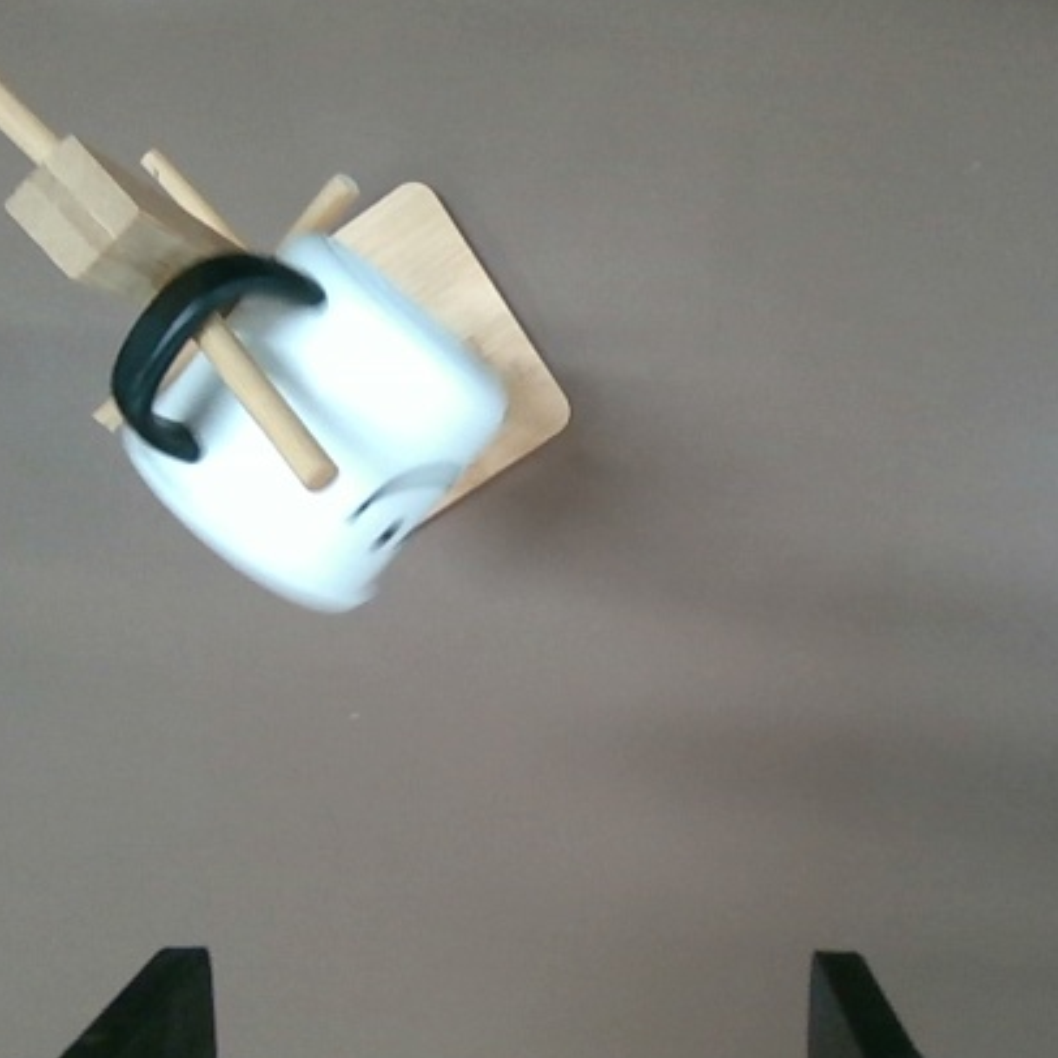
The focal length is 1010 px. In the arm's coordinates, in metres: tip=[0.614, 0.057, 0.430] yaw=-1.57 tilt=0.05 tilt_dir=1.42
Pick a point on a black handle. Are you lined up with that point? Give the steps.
Black handle: pixel (217, 280)
Going straight down, the gripper lands at: (598, 669)
Error right in the image: about -0.088 m
Error up in the image: about 0.146 m
Image right, in the arm's axes = (cos(yaw), sin(yaw)) = (cos(-1.57), sin(-1.57)) = (0.001, -1.000)
Image up, in the arm's axes = (-sin(yaw), cos(yaw)) = (1.000, 0.001)
Move = error right * image right + error up * image up = -0.088 * (0.001, -1.000) + 0.146 * (1.000, 0.001) = (0.146, 0.088) m
New position = tip + move = (0.614, 0.057) + (0.146, 0.088) = (0.760, 0.145) m
Length of the move = sqrt(0.146^2 + 0.088^2) = 0.170 m
Lined up (within 0.02 m)? 0.170 >= 0.02, so no
